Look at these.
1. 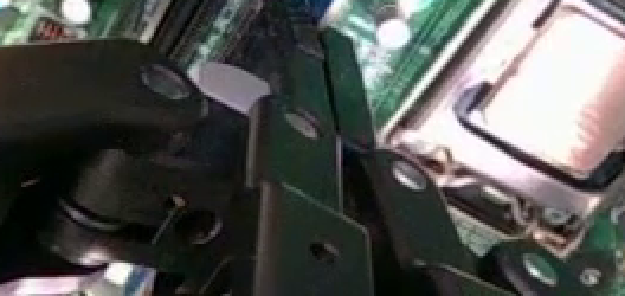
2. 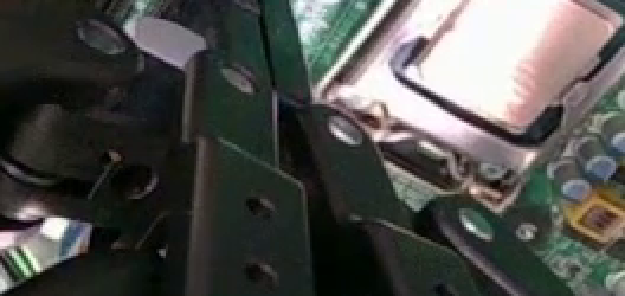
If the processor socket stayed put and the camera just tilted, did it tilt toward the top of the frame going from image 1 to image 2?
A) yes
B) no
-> B
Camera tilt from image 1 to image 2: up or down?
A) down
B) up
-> A
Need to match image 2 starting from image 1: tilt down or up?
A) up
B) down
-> B
